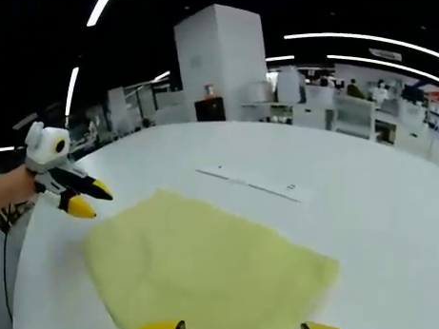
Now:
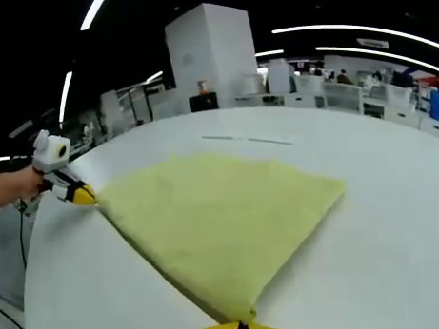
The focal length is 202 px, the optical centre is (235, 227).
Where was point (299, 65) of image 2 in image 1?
[309, 72]
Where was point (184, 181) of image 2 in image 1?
[159, 264]
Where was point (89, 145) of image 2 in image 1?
[92, 142]
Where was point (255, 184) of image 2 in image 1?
[243, 298]
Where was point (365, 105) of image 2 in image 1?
[376, 121]
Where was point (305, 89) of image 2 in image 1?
[315, 101]
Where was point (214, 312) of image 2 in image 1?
out of view
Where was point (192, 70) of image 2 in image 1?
[200, 73]
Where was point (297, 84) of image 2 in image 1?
[307, 94]
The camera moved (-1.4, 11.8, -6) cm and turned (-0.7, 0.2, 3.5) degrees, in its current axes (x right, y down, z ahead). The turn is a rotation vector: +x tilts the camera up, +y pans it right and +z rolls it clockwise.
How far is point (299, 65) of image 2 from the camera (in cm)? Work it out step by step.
In image 1: (309, 72)
Lens distortion: too large to triangulate
Depth ≈ 354.1 cm
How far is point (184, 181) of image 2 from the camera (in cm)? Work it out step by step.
In image 1: (159, 264)
Lens distortion: too large to triangulate
Depth ≈ 29.3 cm
